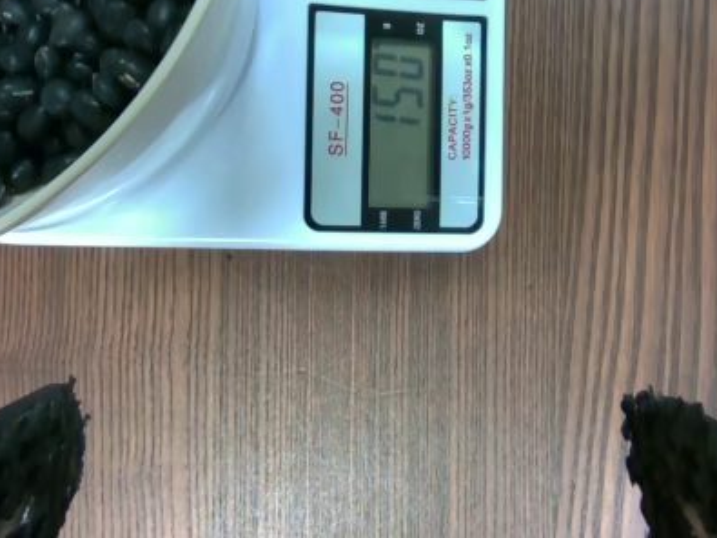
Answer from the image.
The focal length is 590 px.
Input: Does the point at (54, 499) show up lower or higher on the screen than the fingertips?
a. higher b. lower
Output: b
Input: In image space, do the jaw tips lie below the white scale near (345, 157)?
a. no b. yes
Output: b
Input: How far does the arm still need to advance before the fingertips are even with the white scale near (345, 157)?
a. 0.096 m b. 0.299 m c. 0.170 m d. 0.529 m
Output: a
